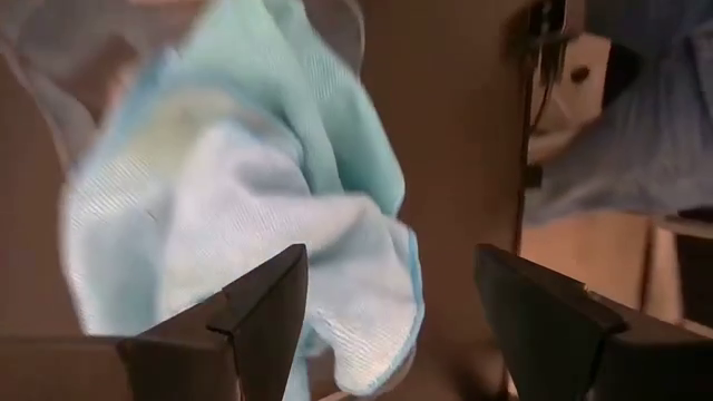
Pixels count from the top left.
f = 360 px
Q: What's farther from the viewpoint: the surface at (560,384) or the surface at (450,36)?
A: the surface at (450,36)
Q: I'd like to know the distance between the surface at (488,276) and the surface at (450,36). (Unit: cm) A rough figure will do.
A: approximately 31 centimeters
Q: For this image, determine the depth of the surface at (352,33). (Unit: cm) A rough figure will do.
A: approximately 31 centimeters
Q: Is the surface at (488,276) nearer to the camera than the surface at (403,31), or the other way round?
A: the surface at (488,276)
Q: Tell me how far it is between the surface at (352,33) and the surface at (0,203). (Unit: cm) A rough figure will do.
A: approximately 29 centimeters
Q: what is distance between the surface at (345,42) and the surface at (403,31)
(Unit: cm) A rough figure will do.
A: approximately 6 centimeters
